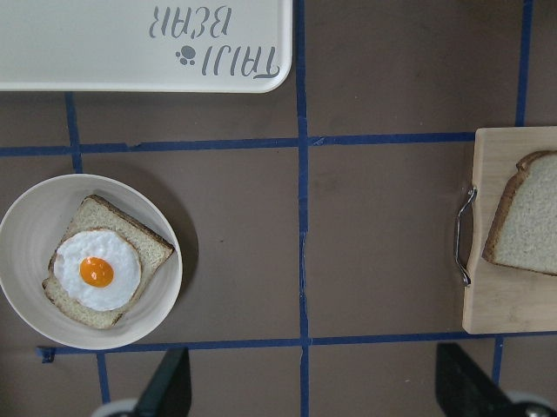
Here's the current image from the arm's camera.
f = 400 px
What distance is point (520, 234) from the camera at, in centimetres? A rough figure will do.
44 cm
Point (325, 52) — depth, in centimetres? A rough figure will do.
42 cm
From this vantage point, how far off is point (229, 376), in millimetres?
490 mm
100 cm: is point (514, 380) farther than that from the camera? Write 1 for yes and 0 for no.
0
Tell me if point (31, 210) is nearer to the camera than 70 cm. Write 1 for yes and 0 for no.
1
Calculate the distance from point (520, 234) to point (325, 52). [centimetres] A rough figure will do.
29 cm
